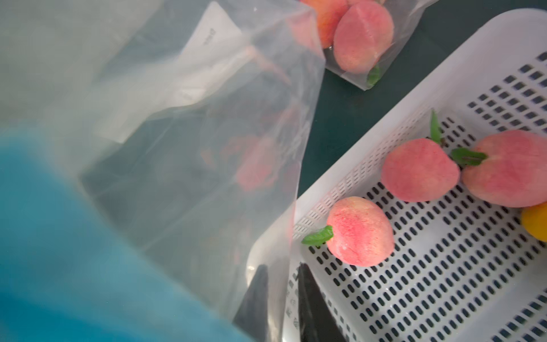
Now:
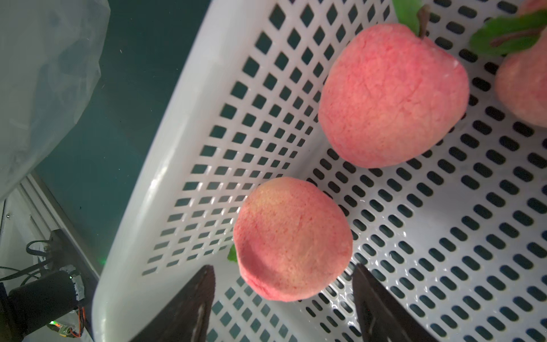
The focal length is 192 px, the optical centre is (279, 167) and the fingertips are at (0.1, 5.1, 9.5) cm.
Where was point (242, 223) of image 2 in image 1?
[346, 216]
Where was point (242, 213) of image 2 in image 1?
[344, 210]
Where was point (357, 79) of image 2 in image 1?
[417, 160]
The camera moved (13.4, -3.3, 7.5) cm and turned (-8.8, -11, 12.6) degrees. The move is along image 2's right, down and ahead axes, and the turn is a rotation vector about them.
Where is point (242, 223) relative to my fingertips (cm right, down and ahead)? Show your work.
Same point in image 1: (346, 216)
Lens distortion: small
Without the rotation = (346, 216) rotated by (8.8, 11, -12.6) degrees = (395, 168)
Parallax in x = 395 - 242 = 153 px
Pixels from centre = 395 - 279 = 116 px
Depth = (focal length * move right - pixels from centre * move ahead) / parallax = (192 * 13.4 - 116 * 7.5) / 153 = (2572.8 - 870) / 153 = 1702.8 / 153 = 11.1 cm
Right of the camera ~ -2.2 cm
Down from the camera ~ 3.0 cm
Offset = (right, down, depth) - fingertips = (-2.2, 3.0, 11.1) - (0.1, 5.1, 9.5) = (-2.3, -2.1, 1.6) cm
Is that point where the fingertips would close? no
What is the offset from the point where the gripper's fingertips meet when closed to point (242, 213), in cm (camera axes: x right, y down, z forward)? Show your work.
Same point in image 1: (344, 210)
Lens distortion: small
Without the rotation = (344, 210) rotated by (8.8, 11, -12.6) degrees = (392, 162)
Parallax in x = 392 - 242 = 150 px
Pixels from centre = 392 - 279 = 113 px
Depth = (focal length * move right - pixels from centre * move ahead) / parallax = (192 * 13.4 - 113 * 7.5) / 150 = (2572.8 - 847.5) / 150 = 1725.3 / 150 = 11.5 cm
Right of the camera ~ -2.2 cm
Down from the camera ~ 2.6 cm
Offset = (right, down, depth) - fingertips = (-2.2, 2.6, 11.5) - (0.1, 5.1, 9.5) = (-2.3, -2.5, 2.0) cm
Is that point where the fingertips would close? no
